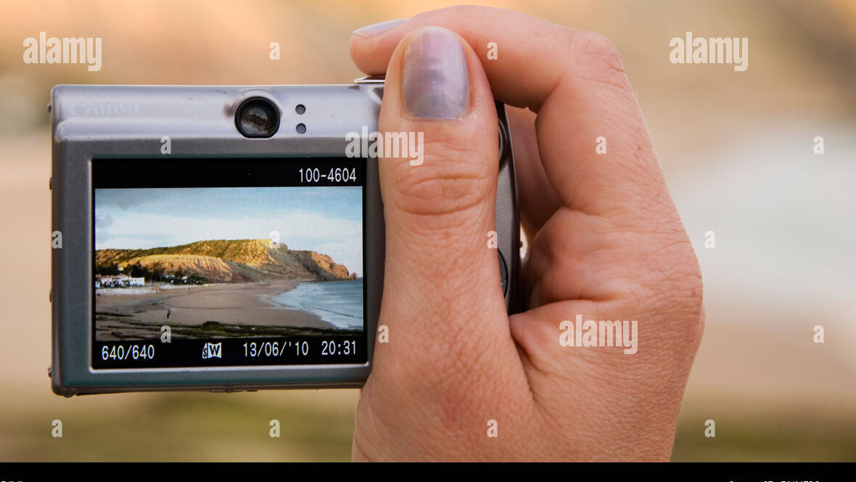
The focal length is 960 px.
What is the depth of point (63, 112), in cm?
18.1
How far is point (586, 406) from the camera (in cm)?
18.1
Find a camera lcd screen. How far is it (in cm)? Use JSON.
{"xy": [228, 263], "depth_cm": 18.1}
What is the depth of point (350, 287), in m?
0.186
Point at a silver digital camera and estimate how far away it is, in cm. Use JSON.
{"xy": [228, 237], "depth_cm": 18.0}
